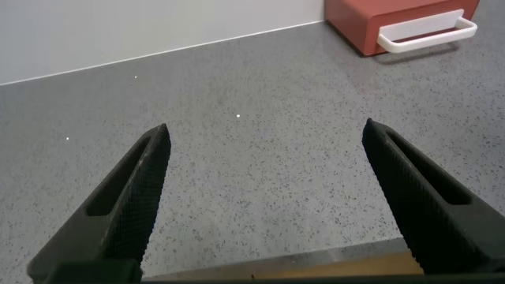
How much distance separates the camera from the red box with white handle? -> Around 44.8 cm.
